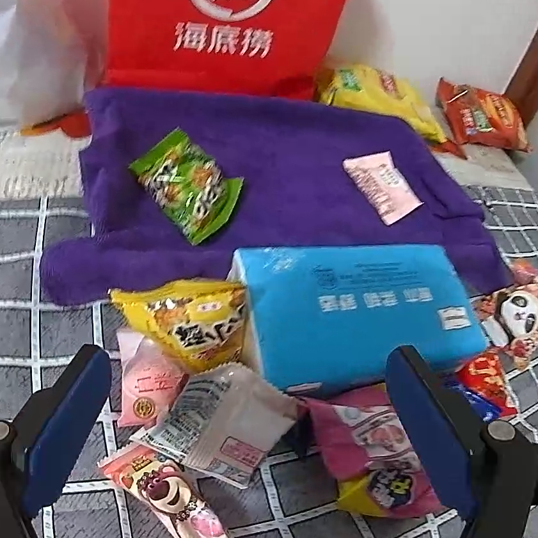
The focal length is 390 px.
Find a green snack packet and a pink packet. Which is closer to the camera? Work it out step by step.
Green snack packet: pixel (188, 187), depth: about 27.2 cm
Pink packet: pixel (381, 187), depth: about 35.4 cm
Compare the depths: 27.2 < 35.4
Answer: green snack packet
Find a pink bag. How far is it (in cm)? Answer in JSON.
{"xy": [374, 453], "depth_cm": 15.9}
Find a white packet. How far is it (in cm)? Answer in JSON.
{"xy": [220, 423], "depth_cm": 16.9}
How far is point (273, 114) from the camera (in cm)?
39.1
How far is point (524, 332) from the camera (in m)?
0.259
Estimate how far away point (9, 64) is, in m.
0.272
